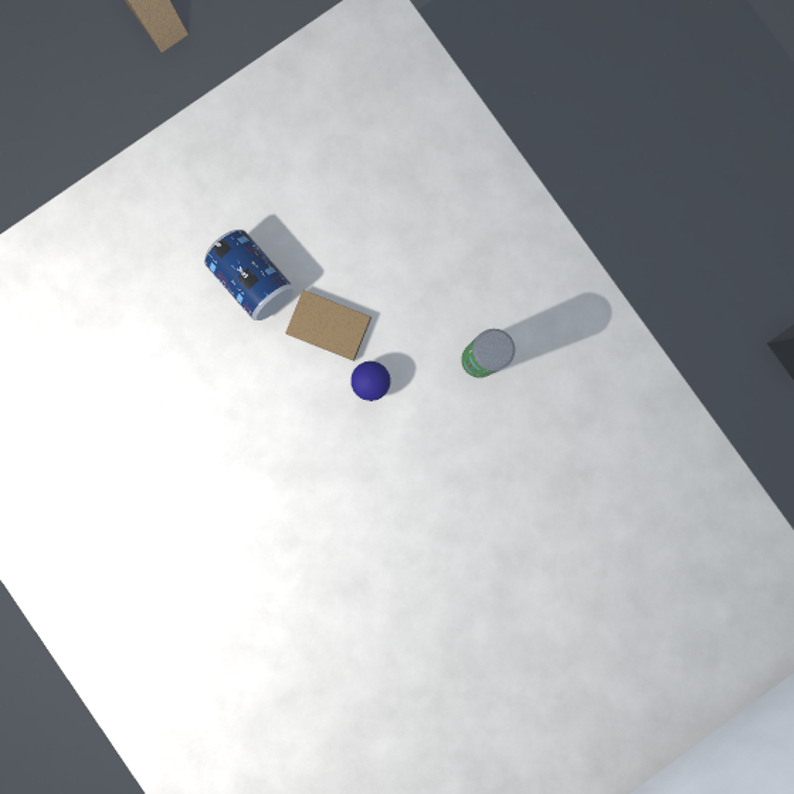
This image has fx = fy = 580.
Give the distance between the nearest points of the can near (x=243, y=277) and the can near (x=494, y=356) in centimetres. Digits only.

25.8

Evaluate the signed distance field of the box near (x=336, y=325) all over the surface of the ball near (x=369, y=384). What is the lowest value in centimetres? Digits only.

1.4

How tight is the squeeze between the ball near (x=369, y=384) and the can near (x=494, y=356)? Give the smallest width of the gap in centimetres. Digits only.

10.7

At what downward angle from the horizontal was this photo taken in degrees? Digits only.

88

